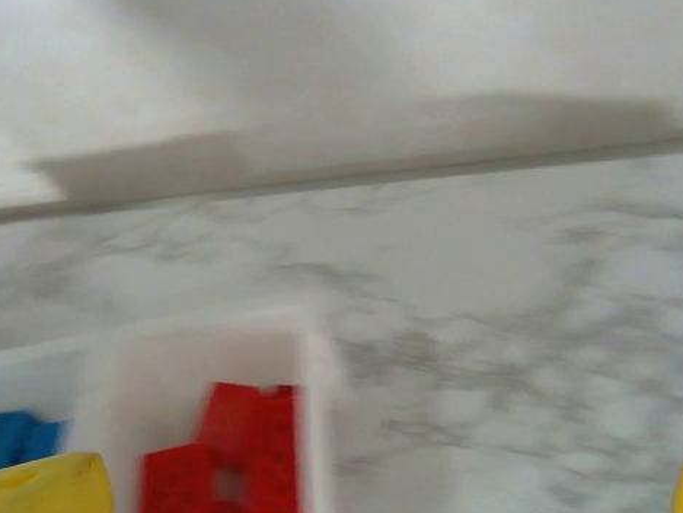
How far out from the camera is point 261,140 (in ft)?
1.502

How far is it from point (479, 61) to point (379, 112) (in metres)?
0.083

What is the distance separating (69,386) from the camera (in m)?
0.341

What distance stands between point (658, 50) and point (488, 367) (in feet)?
0.779

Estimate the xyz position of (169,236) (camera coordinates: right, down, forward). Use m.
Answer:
(-0.137, -0.016, 0.474)

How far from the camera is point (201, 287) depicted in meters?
0.432

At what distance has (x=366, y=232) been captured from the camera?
16.81 inches

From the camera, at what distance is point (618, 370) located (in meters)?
0.319

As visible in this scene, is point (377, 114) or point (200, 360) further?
point (377, 114)

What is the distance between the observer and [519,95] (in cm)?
40.2

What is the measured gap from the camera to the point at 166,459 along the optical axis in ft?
1.003

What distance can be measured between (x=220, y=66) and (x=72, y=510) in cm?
36.0

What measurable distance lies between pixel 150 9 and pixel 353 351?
0.823ft

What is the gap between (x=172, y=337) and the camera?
315mm

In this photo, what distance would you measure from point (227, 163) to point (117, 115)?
0.291 ft

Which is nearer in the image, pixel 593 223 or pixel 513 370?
pixel 513 370

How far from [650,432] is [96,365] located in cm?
29.8

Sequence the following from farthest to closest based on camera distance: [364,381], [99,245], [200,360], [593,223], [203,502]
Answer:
[99,245] → [593,223] → [364,381] → [200,360] → [203,502]

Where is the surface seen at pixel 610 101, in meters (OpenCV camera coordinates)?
(0.194, -0.112, 0.399)

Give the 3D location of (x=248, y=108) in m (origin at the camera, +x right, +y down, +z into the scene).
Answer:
(-0.068, -0.109, 0.432)

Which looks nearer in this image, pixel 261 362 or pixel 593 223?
pixel 261 362

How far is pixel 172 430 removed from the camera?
1.140 feet

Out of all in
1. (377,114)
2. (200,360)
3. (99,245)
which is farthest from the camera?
(99,245)
